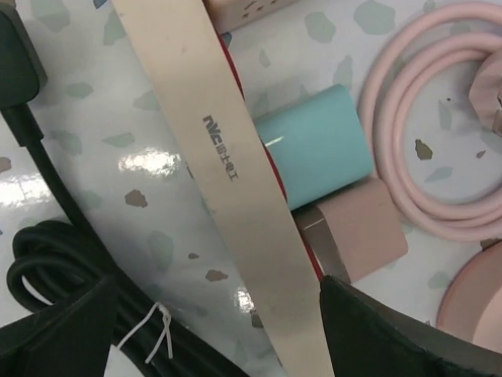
Using pixel coordinates with the origin at the top-left corner, does the socket at (234, 192) have a larger x value than the teal block at (315, 141)? Answer: no
To stack the socket at (234, 192) on top of the teal block at (315, 141), which way across the picture must the socket at (234, 192) be moved, right or left? Answer: right
Camera's view: is rightward or leftward the way to push the pink outlet cube at (254, 4) so it ends up touching the pink adapter at (350, 227)? Answer: rightward
Numbering the items starting from the image's left edge, which gets number 1, the pink outlet cube at (254, 4) or the pink adapter at (350, 227)? Answer: the pink outlet cube
